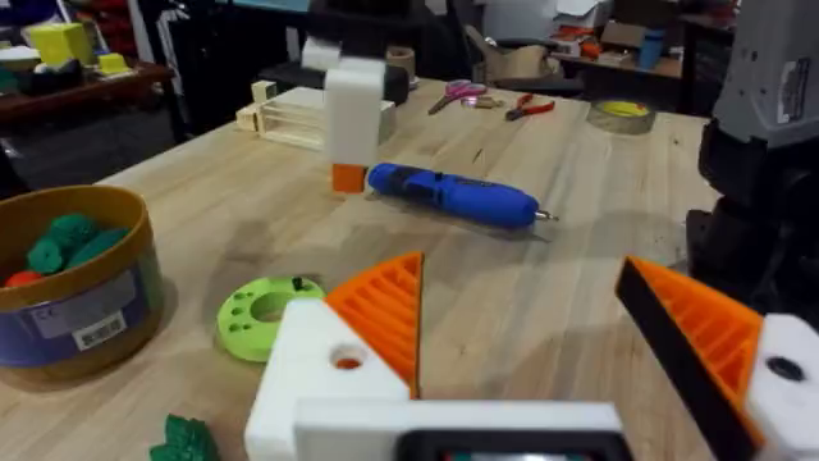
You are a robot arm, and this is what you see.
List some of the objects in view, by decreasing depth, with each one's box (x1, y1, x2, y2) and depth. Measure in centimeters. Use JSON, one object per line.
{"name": "blue cup", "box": [637, 29, 665, 70], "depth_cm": 181.1}
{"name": "yellow box", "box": [99, 53, 131, 76], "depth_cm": 140.6}
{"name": "yellow box", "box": [27, 23, 93, 67], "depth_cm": 133.7}
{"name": "pink scissors", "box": [429, 79, 488, 115], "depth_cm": 94.8}
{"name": "tape roll", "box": [386, 46, 416, 82], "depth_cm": 92.5}
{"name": "red pliers", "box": [505, 93, 555, 122], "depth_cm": 84.3}
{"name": "tape roll", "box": [587, 100, 656, 134], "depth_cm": 77.6}
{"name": "blue electric screwdriver", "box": [369, 164, 558, 228], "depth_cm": 50.5}
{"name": "green plastic part", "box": [216, 277, 325, 362], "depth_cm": 36.9}
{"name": "green plastic part", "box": [47, 214, 99, 255], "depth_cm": 36.9}
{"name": "green plastic part", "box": [67, 228, 129, 269], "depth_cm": 36.1}
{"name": "green plastic part", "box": [27, 237, 65, 275], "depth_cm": 35.4}
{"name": "brown plastic tub", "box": [0, 186, 163, 383], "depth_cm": 31.7}

